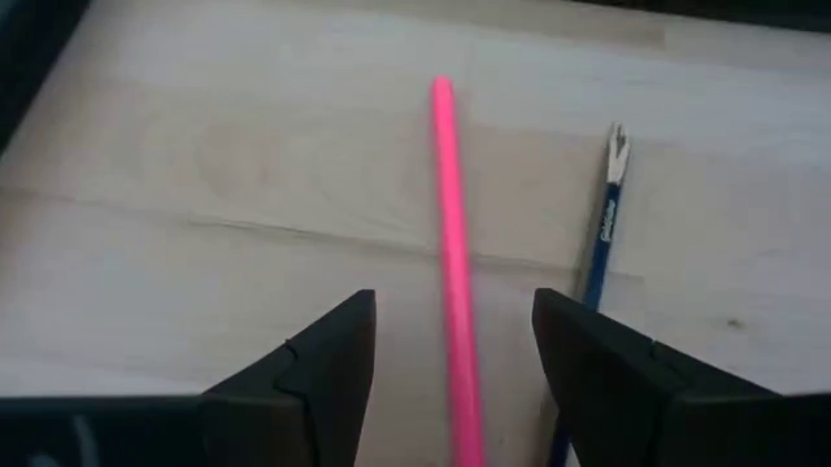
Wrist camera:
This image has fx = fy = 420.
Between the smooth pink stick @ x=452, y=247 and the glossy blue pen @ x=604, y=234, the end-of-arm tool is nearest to the smooth pink stick.
